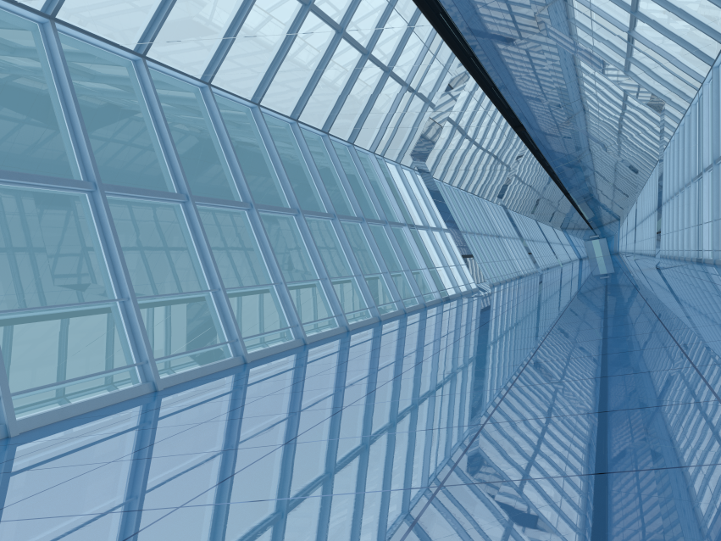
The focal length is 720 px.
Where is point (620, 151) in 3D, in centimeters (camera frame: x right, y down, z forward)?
(979, -432, 2714)

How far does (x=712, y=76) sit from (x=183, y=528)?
17.8 m

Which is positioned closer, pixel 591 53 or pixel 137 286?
pixel 591 53

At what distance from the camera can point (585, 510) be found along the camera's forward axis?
2299mm

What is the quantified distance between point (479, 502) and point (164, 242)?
37.7 metres

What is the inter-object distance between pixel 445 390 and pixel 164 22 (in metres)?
6.05

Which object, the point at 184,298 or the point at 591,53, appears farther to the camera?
the point at 184,298

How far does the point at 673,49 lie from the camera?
45.5 feet

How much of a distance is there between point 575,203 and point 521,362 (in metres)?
42.6

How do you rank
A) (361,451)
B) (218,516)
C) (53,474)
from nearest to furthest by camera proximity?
(218,516)
(361,451)
(53,474)

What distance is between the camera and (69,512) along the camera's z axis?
131 inches

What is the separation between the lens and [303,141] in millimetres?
16162

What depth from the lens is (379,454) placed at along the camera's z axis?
11.3ft

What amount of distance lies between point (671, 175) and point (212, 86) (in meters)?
13.3

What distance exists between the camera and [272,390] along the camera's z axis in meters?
6.45

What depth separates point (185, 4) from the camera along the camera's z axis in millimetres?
7861

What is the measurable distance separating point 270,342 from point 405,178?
553 inches

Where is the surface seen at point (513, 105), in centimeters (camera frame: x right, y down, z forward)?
(302, -311, 1387)

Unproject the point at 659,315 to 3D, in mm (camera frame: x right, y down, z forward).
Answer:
(2865, 393, 7421)

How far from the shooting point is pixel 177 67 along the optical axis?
11137 mm

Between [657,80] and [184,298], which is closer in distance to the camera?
[657,80]

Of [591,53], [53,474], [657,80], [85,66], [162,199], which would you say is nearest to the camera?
[53,474]

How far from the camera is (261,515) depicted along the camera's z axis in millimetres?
2796
